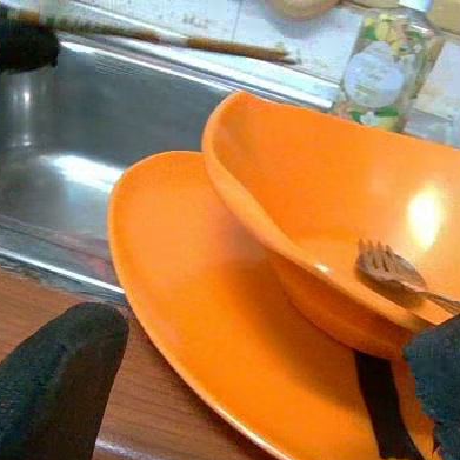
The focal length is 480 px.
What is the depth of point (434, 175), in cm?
28.1
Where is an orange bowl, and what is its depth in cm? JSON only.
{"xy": [318, 182], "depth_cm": 26.9}
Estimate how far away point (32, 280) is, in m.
0.20
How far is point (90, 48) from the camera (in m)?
0.55
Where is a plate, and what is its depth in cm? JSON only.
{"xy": [207, 299], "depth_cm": 19.9}
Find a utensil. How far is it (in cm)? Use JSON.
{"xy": [378, 261], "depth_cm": 24.8}
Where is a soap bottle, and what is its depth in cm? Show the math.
Location: (399, 44)
Opposite edges: (354, 47), (427, 73)
Apparent size = √((427 − 354)² + (73 − 47)²) = 77 px
Physical size ≈ 7.6 cm
Distance = focal length × physical size ÷ apparent size = 480 × 7.6 ÷ 77 = 47.4 cm
